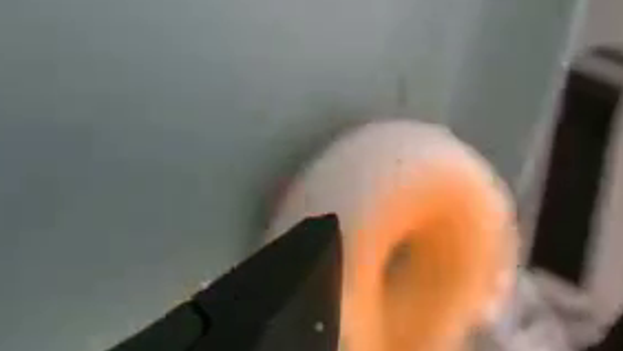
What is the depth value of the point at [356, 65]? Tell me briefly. Roughly 134 millimeters from the viewpoint.
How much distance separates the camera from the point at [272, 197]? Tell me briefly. 129 millimeters.
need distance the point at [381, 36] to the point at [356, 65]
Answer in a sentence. I'd say 8 millimeters.
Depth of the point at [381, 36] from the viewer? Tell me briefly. Roughly 136 millimeters from the viewpoint.
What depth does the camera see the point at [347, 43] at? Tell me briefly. Roughly 130 millimeters from the viewpoint.
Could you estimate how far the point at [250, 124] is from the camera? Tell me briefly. 119 millimeters, roughly.
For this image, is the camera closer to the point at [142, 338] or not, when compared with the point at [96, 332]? Yes.
